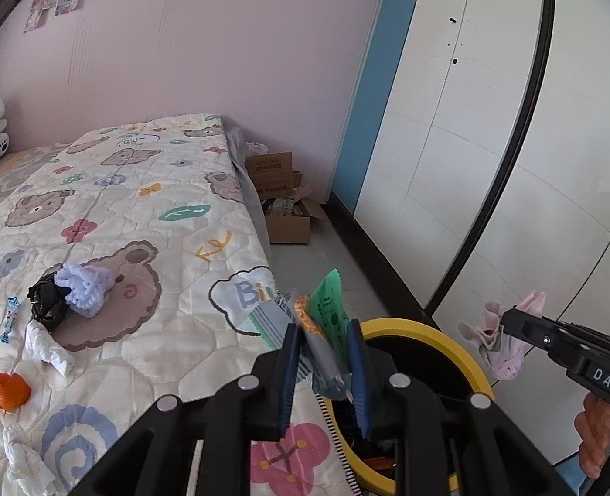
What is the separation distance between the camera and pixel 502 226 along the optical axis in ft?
2.073

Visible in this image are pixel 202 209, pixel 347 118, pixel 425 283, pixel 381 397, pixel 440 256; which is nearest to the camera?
pixel 381 397

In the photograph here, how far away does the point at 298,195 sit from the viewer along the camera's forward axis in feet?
5.605

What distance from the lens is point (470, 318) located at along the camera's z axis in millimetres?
737

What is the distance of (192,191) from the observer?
0.571 metres

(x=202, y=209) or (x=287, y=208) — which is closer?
(x=202, y=209)

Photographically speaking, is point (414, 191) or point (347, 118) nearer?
point (414, 191)

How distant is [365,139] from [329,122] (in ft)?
1.048

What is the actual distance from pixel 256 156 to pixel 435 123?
0.878m

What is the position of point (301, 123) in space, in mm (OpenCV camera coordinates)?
(-30, -764, 1517)

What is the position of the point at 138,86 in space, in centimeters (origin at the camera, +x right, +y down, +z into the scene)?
(-96.4, -93.4, 110.2)

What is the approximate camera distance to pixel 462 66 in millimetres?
689

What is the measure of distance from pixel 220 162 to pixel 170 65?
3.183ft

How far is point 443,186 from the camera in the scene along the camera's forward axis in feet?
2.827

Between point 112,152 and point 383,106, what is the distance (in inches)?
49.67

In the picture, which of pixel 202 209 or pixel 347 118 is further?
pixel 347 118

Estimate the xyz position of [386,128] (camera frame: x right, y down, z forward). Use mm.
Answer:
(391, -592, 1179)

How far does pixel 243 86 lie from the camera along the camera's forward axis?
129.8cm

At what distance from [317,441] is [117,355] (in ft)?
0.747

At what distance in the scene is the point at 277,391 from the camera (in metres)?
0.076

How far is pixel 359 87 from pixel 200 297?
157.7 centimetres

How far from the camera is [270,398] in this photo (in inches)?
2.86

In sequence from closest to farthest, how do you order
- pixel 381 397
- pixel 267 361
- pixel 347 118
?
pixel 381 397 < pixel 267 361 < pixel 347 118
